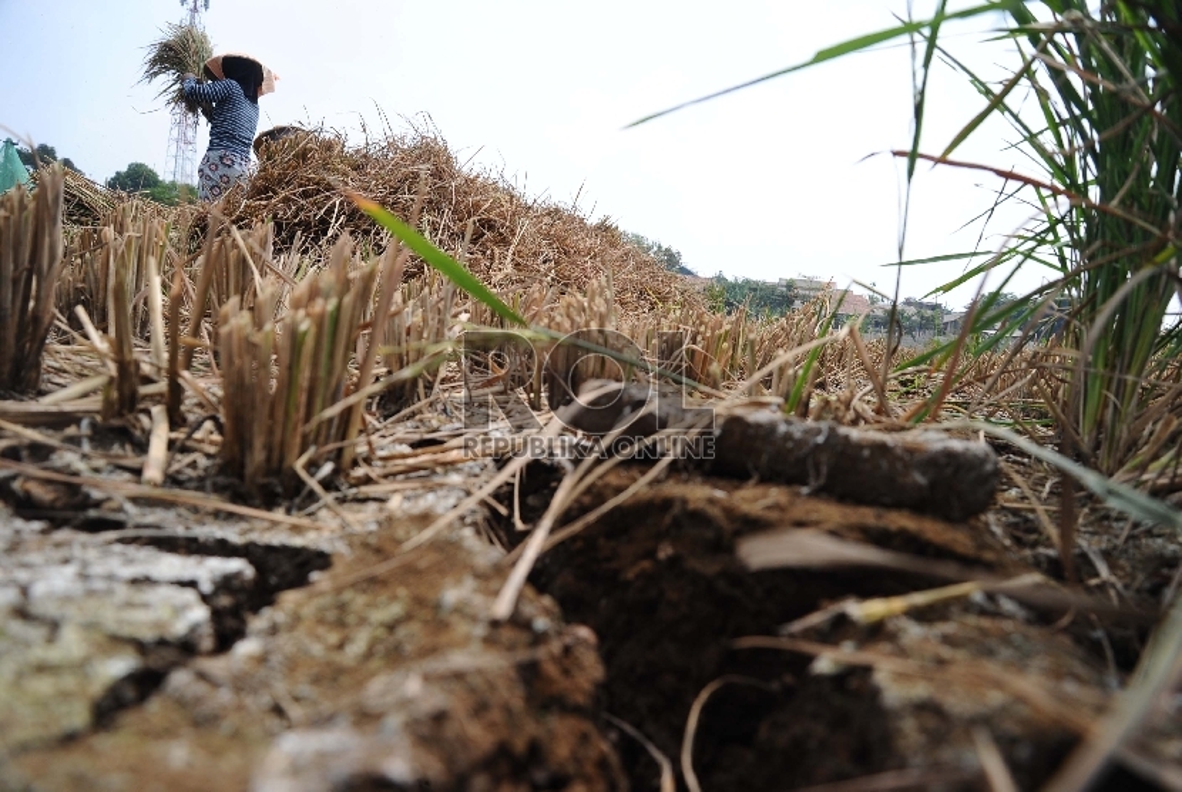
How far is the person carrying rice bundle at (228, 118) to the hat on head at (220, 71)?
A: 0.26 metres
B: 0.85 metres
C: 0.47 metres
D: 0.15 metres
C

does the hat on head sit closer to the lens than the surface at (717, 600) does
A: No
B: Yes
A

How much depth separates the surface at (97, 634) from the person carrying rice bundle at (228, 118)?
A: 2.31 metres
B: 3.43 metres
B

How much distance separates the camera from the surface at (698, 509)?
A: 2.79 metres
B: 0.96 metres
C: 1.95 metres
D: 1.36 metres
B

